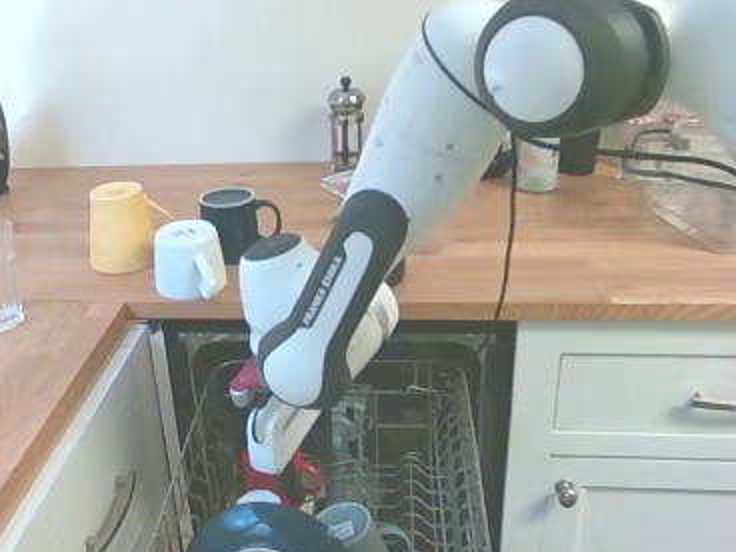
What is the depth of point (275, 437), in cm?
89.9
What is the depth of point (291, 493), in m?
0.993
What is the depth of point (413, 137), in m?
0.673
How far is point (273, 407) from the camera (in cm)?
91.2
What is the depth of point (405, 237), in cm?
69.2
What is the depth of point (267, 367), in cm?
79.6
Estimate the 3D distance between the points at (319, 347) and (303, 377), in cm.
3.7
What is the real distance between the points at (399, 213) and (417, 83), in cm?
11.0
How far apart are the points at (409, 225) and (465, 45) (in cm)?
15.7
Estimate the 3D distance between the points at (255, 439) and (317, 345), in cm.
19.3
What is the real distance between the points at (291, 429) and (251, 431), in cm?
5.5
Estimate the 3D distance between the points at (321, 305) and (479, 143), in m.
0.203
